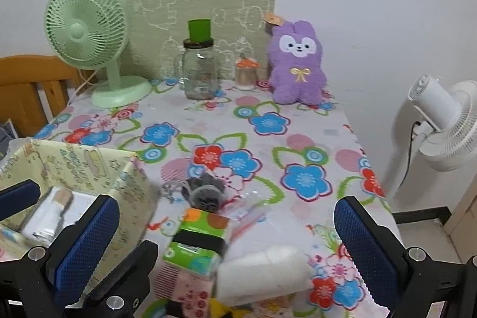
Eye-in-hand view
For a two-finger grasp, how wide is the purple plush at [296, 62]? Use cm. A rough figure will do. around 13 centimetres
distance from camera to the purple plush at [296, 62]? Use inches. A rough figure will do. around 23 inches
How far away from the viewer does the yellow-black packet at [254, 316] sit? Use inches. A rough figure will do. around 8 inches
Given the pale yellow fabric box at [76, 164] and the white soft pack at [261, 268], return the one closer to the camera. the white soft pack
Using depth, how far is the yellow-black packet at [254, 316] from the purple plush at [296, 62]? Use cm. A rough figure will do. around 51 centimetres
